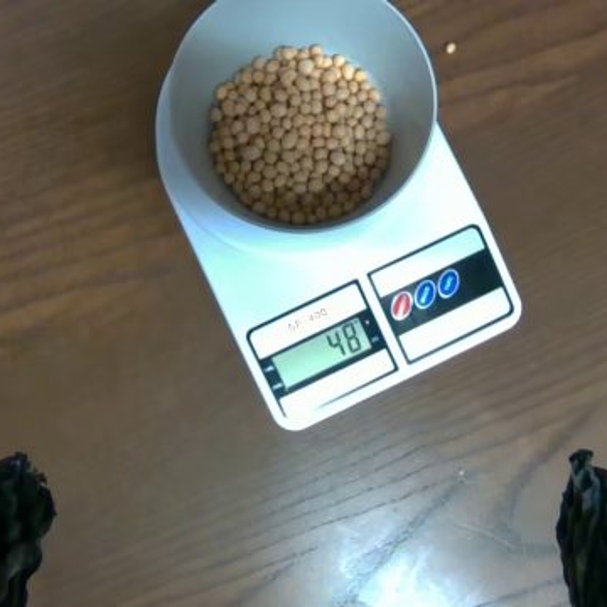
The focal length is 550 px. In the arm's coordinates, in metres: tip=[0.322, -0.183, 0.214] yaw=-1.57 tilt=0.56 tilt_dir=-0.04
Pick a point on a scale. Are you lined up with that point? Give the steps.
Scale: at (359, 300)
Going straight down, the gripper lands at: (296, 404)
Offset right in the picture ≈ 0.034 m
Offset up in the picture ≈ 0.057 m
Picture right, in the arm's axes = (cos(yaw), sin(yaw)) = (cos(-1.57), sin(-1.57)) = (0.001, -1.000)
Picture up, in the arm's axes = (-sin(yaw), cos(yaw)) = (1.000, 0.001)
Move = offset right × picture right + offset up × picture up = 0.034 × (0.001, -1.000) + 0.057 × (1.000, 0.001) = (0.057, -0.034) m
New position = tip + move = (0.322, -0.183) + (0.057, -0.034) = (0.379, -0.217) m
Distance to move = √(0.057² + (-0.034)²) = 0.066 m
Lined up (within 0.02 m)? 0.066 ≥ 0.02, so no
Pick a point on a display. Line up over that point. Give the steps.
Display: at (329, 348)
Going straight down, the gripper lands at: (296, 404)
Offset right in the picture ≈ 0.018 m
Offset up in the picture ≈ 0.031 m
Picture right, in the arm's axes = (cos(yaw), sin(yaw)) = (cos(-1.57), sin(-1.57)) = (0.001, -1.000)
Picture up, in the arm's axes = (-sin(yaw), cos(yaw)) = (1.000, 0.001)
Move = offset right × picture right + offset up × picture up = 0.018 × (0.001, -1.000) + 0.031 × (1.000, 0.001) = (0.031, -0.018) m
New position = tip + move = (0.322, -0.183) + (0.031, -0.018) = (0.353, -0.201) m
Distance to move = √(0.031² + (-0.018)²) = 0.036 m
Lined up before moving (within 0.02 m)? 0.036 ≥ 0.02, so no
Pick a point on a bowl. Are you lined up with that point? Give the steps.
Bowl: at (359, 27)
Going straight down, the gripper lands at: (296, 404)
Offset right in the picture ≈ 0.028 m
Offset up in the picture ≈ 0.184 m
Picture right, in the arm's axes = (cos(yaw), sin(yaw)) = (cos(-1.57), sin(-1.57)) = (0.001, -1.000)
Picture up, in the arm's axes = (-sin(yaw), cos(yaw)) = (1.000, 0.001)
Move = offset right × picture right + offset up × picture up = 0.028 × (0.001, -1.000) + 0.184 × (1.000, 0.001) = (0.184, -0.028) m
New position = tip + move = (0.322, -0.183) + (0.184, -0.028) = (0.506, -0.211) m
Distance to move = √(0.184² + (-0.028)²) = 0.186 m
Lined up (within 0.02 m)? 0.186 ≥ 0.02, so no
